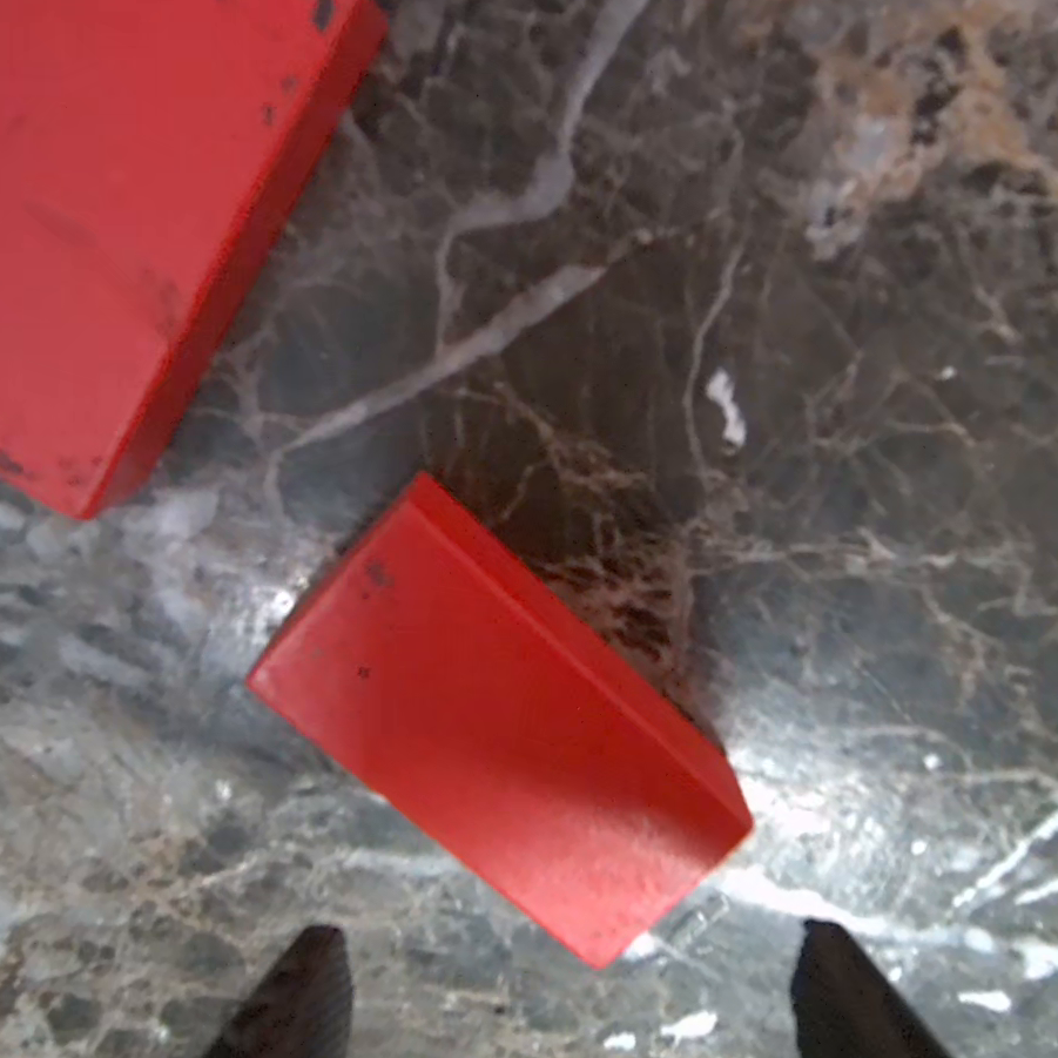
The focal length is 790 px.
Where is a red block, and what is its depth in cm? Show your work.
Location: (435, 668)
Edge pixels: (331, 574), (680, 898)
Span in pixels = sqrt((680 - 331)^2 + (898 - 574)^2) = 476 px
Actual span ≈ 6.0 cm
Depth = focal length * actual span / span in pixels = 790 * 6.0 / 476 = 10.0 cm
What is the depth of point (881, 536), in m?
0.106
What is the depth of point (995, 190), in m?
0.094
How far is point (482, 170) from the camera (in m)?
0.092
